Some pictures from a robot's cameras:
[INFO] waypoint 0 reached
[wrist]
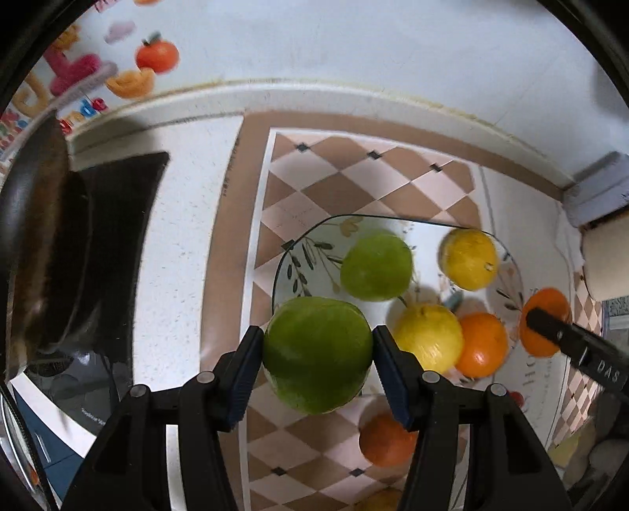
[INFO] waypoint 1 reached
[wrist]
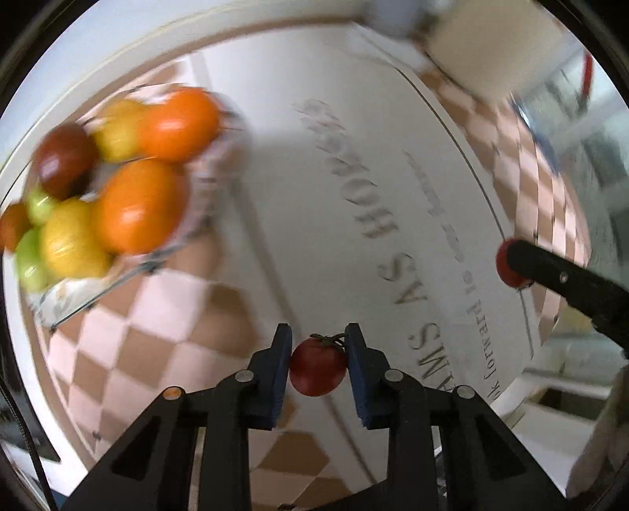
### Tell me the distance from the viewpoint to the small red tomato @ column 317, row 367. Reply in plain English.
The z-distance from the camera to the small red tomato @ column 317, row 367 is 10.3cm.

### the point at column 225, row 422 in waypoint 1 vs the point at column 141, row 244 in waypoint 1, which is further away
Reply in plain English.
Of the point at column 225, row 422 in waypoint 1 and the point at column 141, row 244 in waypoint 1, the camera is farther from the point at column 141, row 244 in waypoint 1.

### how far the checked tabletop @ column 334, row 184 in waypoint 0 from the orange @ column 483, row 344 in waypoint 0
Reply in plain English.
The vector from the checked tabletop @ column 334, row 184 in waypoint 0 to the orange @ column 483, row 344 in waypoint 0 has a length of 21.4cm.

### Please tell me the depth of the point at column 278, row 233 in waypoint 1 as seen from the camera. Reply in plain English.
The z-distance from the camera to the point at column 278, row 233 in waypoint 1 is 16.7cm.

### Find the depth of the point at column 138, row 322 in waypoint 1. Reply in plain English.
The point at column 138, row 322 in waypoint 1 lies at roughly 14.5cm from the camera.

